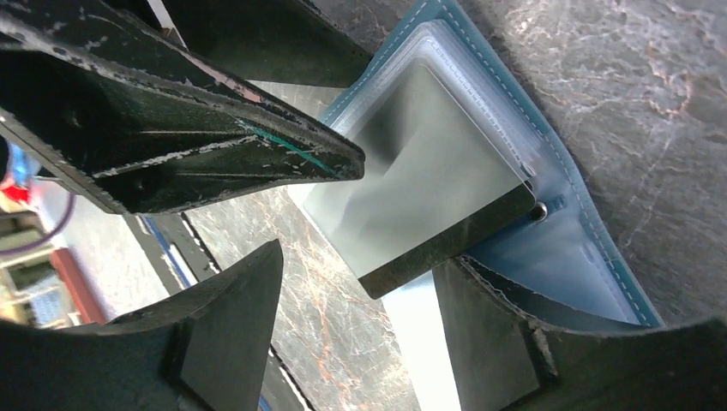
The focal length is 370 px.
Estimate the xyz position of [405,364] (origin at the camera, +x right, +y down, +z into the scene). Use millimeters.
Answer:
(22, 80, 188)

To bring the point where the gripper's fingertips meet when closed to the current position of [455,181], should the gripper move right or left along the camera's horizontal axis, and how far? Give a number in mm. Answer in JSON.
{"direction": "right", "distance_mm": 32}

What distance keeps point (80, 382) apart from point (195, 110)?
73 millimetres

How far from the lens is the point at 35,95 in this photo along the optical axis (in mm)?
87

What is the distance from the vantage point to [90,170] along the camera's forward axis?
0.104 metres

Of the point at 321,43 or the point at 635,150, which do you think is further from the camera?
the point at 321,43

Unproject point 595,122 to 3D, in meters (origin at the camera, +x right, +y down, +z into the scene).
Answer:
(0.068, -0.025, 0.107)

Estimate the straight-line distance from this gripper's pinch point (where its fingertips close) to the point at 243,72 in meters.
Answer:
0.086

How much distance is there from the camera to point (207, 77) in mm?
92

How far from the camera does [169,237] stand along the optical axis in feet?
1.141

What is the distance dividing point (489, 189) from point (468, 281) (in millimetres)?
30

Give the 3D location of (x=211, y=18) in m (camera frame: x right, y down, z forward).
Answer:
(-0.054, -0.067, 0.131)

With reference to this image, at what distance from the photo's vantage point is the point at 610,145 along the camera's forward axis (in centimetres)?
10.6

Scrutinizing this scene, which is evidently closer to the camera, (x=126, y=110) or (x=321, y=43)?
(x=126, y=110)

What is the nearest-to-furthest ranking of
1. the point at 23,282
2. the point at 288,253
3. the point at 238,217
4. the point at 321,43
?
the point at 321,43 < the point at 288,253 < the point at 238,217 < the point at 23,282

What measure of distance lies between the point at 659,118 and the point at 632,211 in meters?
0.027

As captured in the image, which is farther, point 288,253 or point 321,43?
point 288,253

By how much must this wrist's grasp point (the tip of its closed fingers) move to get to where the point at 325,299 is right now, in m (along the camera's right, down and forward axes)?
(-0.020, 0.037, 0.067)

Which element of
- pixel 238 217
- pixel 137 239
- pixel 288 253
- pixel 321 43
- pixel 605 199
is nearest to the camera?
pixel 605 199

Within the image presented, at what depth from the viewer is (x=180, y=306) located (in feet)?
0.269

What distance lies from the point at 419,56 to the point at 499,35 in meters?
0.026

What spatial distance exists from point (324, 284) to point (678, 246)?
159mm

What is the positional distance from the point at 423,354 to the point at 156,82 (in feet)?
0.458

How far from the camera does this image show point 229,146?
0.115 meters

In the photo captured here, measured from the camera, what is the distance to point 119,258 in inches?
18.44

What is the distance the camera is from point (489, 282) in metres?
0.099

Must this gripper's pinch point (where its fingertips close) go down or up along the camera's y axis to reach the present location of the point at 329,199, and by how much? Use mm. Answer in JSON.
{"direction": "up", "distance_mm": 19}
